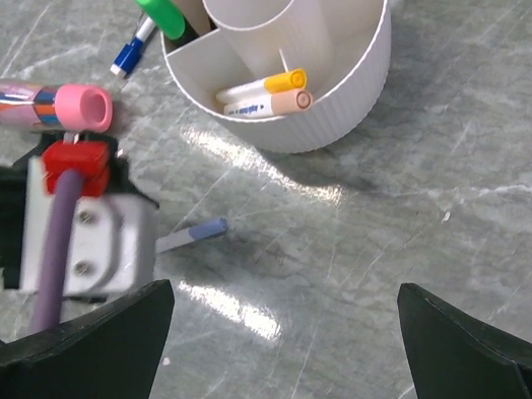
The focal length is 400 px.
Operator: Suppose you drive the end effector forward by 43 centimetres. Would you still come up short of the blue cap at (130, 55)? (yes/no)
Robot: No
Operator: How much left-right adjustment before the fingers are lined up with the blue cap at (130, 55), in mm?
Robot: Left: 155 millimetres
